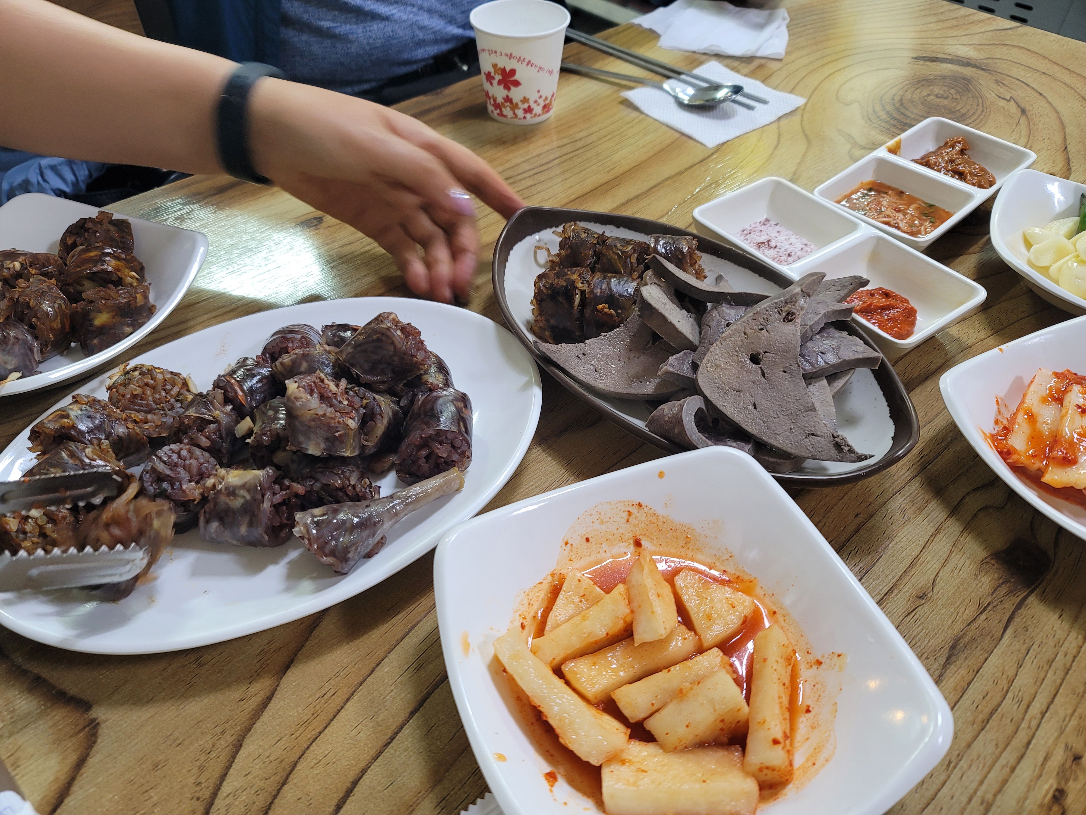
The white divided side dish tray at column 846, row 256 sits 424 millimetres from the camera.
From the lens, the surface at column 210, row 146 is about 411 millimetres away.
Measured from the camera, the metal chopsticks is 623 millimetres away.
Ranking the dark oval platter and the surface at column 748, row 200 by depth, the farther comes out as the surface at column 748, row 200.
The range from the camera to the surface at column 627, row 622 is 261 millimetres.
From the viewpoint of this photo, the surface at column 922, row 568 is 300 millimetres away.
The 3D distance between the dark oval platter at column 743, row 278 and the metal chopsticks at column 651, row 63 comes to 312 millimetres.
